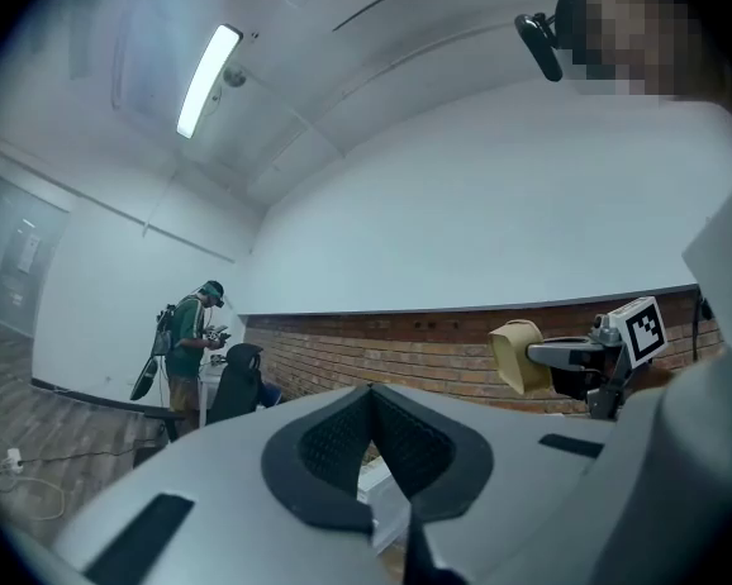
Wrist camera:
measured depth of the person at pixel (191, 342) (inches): 45.1
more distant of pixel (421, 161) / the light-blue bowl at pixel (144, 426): Not in this picture
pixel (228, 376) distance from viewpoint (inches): 36.1
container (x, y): (516, 357)
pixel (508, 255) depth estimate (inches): 26.5
